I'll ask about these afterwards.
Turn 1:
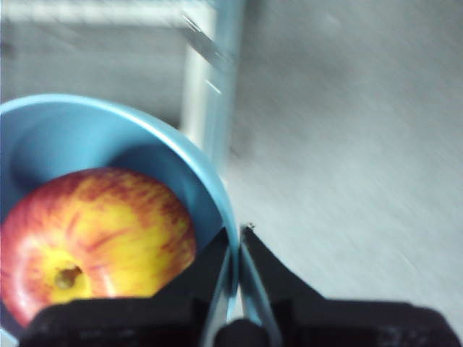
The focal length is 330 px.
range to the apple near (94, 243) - 11.9 centimeters.
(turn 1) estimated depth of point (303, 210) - 27.6 centimeters.
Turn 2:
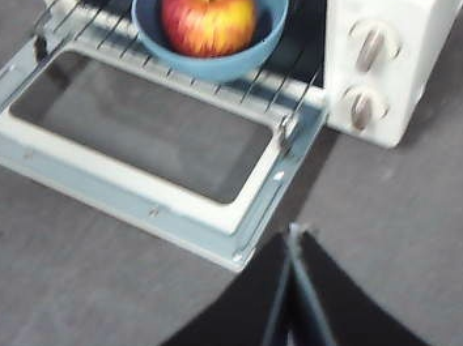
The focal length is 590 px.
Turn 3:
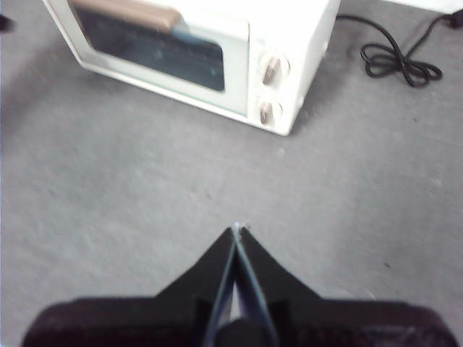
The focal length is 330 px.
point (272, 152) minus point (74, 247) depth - 7.2 centimeters.
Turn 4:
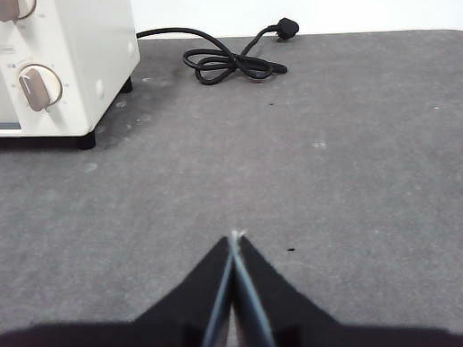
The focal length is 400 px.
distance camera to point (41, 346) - 5.3 centimeters.
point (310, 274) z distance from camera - 27.4 centimeters.
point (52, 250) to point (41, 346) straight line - 27.2 centimeters.
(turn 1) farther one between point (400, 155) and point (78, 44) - Point (78, 44).
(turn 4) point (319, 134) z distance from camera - 43.1 centimeters.
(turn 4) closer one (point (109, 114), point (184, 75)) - Point (109, 114).
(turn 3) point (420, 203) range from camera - 46.2 centimeters.
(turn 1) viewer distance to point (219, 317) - 9.1 centimeters.
